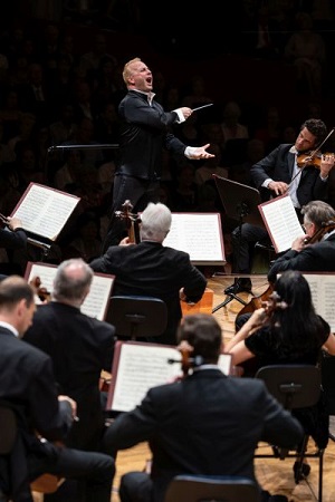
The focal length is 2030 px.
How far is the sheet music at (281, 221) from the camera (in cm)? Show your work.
Edges: (271, 199), (290, 248)
Real size ~ 31.9 cm
Apparent size = sqrt((290 - 271)**2 + (248 - 199)**2) = 53 px
Depth = focal length * real size / apparent size = 2030 * 31.9 / 53 = 1221.8 cm
